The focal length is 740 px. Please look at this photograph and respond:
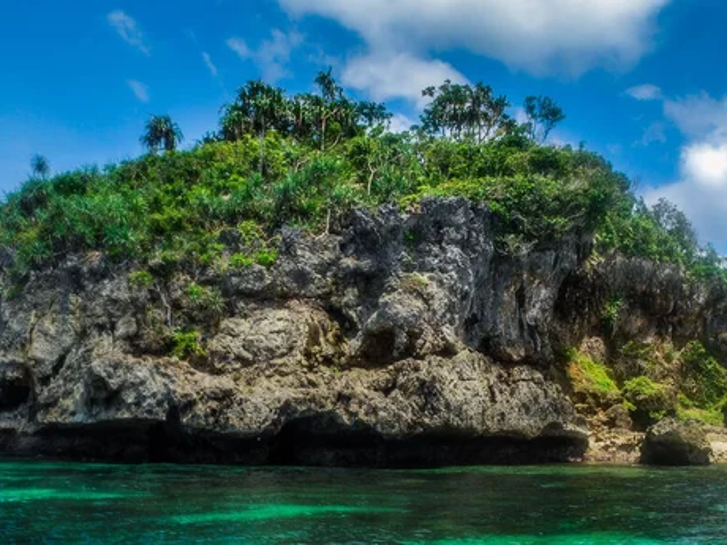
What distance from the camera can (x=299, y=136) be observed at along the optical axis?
53.4 m

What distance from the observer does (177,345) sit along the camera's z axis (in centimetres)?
3308

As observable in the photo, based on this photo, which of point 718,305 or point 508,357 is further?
point 718,305

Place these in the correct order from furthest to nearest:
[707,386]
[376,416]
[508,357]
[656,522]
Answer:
[707,386], [508,357], [376,416], [656,522]

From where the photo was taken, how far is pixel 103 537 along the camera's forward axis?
51.5 ft

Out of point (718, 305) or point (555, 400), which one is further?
point (718, 305)

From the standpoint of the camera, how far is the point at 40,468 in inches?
1153

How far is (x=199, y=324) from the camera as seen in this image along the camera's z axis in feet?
111

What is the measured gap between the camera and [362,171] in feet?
139

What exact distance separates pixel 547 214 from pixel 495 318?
19.4 ft

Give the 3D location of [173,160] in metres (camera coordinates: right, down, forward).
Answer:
(-11.97, -7.06, 46.05)

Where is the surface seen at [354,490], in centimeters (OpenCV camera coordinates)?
(-28, 687, 2317)

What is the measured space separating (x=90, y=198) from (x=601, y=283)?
30.0 meters

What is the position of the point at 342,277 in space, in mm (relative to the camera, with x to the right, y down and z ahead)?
(-1005, 220, 34550)

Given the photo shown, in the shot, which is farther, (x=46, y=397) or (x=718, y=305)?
(x=718, y=305)

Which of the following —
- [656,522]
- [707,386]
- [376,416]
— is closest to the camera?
[656,522]

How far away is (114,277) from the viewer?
3502 centimetres

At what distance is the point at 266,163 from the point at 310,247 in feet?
39.6

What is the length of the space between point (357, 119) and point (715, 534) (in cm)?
4205

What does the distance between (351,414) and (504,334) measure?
1011cm

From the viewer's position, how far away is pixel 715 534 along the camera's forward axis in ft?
56.8

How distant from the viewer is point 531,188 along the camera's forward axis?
1454 inches

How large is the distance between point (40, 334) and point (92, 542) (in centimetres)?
2276
